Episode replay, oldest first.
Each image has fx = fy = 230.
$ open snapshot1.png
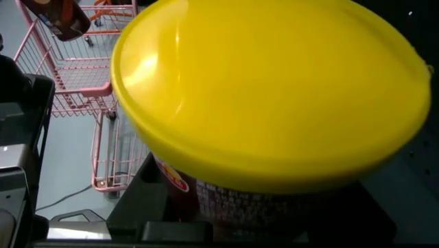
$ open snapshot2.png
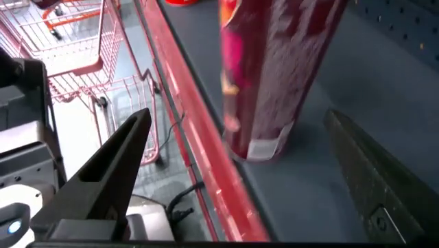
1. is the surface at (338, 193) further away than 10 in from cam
Nope.
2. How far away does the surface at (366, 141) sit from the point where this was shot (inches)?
Somewhere near 3.7 in.
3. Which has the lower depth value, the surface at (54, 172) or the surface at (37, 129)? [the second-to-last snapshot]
Should be the surface at (37, 129).
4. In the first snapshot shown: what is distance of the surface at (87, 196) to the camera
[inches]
About 44.4 in from the camera.
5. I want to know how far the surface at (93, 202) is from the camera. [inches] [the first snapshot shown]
About 43.6 in from the camera.
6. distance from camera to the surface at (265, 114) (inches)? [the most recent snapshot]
Its depth is about 6.3 in.
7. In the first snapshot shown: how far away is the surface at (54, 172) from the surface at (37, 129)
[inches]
38.1 in
